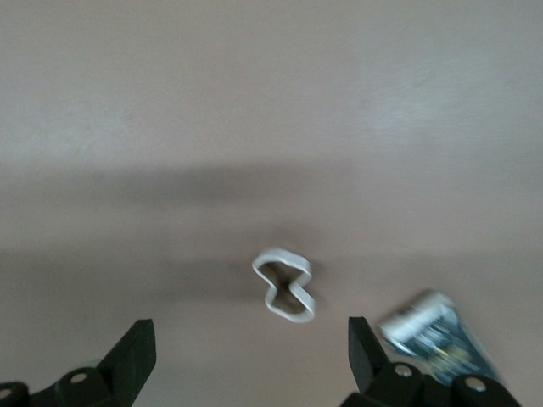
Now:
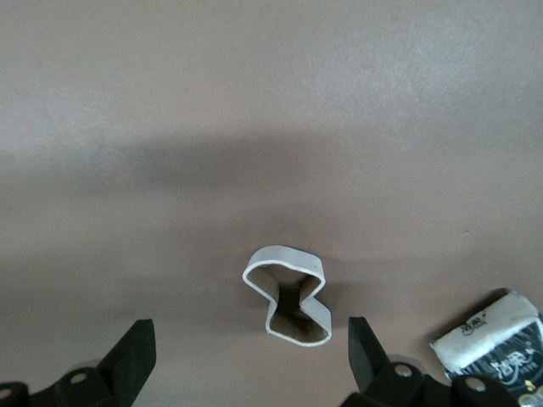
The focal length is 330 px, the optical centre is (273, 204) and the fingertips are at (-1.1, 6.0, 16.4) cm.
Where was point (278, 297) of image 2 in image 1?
[277, 285]
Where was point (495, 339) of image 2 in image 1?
[423, 322]
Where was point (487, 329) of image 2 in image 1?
[417, 315]
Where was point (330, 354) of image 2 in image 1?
[312, 330]
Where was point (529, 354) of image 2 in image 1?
[445, 333]
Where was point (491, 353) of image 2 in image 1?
[420, 331]
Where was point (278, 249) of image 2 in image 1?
[279, 248]
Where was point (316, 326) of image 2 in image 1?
[303, 308]
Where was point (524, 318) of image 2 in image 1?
[444, 309]
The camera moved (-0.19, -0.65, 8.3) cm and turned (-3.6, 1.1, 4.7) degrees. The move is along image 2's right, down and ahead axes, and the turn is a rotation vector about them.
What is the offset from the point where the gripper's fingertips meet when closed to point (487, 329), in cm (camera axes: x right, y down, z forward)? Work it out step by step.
Same point in image 1: (417, 315)
Lens distortion: small
With the camera's turn undone = (417, 315) rotated by (3.6, -1.1, -4.7) degrees = (415, 280)
Disparity in x = 415 − 487 = -72 px
Pixels from centre = 415 − 273 = 142 px
Depth = (focal length × move right − pixels from centre × move ahead) ÷ disparity = (330 × (-0.19) − 142 × 8.3) ÷ (-72) = (-62.7 − 1178.6) ÷ (-72) = -1241.3 ÷ (-72) = 17.2 cm
Right of the camera ≈ 11.3 cm
Down from the camera ≈ 6.6 cm
Offset = (right, down, depth) − fingertips = (11.3, 6.6, 17.2) − (-1.1, 6.0, 16.4) = (12.4, 0.6, 0.8) cm
Would closing now pinch that exact spot? no
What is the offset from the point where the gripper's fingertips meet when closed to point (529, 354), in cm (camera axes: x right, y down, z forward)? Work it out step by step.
Same point in image 1: (445, 333)
Lens distortion: small
With the camera's turn undone = (445, 333) rotated by (3.6, -1.1, -4.7) degrees = (442, 295)
Disparity in x = 442 − 529 = -87 px
Pixels from centre = 442 − 273 = 169 px
Depth = (focal length × move right − pixels from centre × move ahead) ÷ disparity = (330 × (-0.19) − 169 × 8.3) ÷ (-87) = (-62.7 − 1402.7) ÷ (-87) = -1465.4 ÷ (-87) = 16.8 cm
Right of the camera ≈ 13.2 cm
Down from the camera ≈ 7.7 cm
Offset = (right, down, depth) − fingertips = (13.2, 7.7, 16.8) − (-1.1, 6.0, 16.4) = (14.3, 1.7, 0.4) cm
Would closing now pinch that exact spot? no
